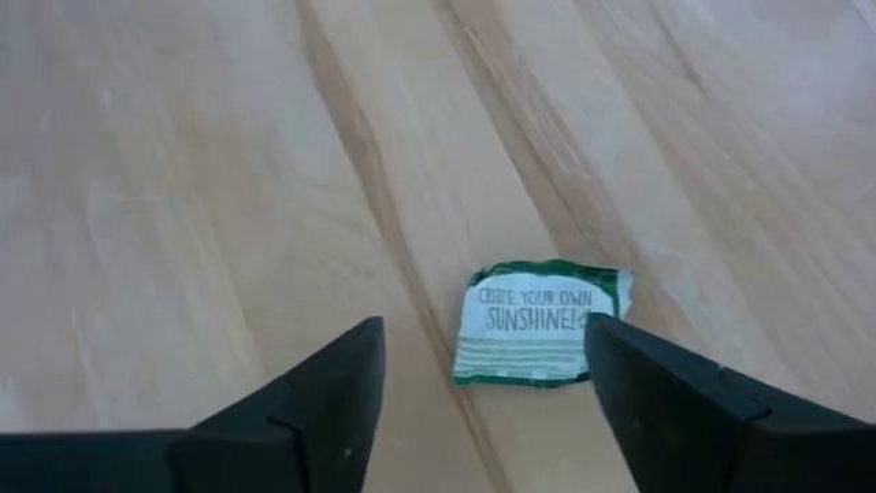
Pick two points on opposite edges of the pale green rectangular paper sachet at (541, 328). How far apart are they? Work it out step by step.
Actual size ≈ 3.4 cm
Opposite edges: (541, 386), (543, 262)
Size in pixels = √((543 - 541)² + (386 - 262)²) = 124 px
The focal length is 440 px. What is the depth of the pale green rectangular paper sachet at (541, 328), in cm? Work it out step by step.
Distance = focal length × actual size / size in pixels = 440 × 3.4 / 124 = 12.1 cm
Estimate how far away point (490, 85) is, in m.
0.144
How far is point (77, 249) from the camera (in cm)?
13.0
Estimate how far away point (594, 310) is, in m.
0.120
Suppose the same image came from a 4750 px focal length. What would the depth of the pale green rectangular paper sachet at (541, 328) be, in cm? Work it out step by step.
Distance = focal length × actual size / size in pixels = 4750 × 3.4 / 124 = 130.2 cm
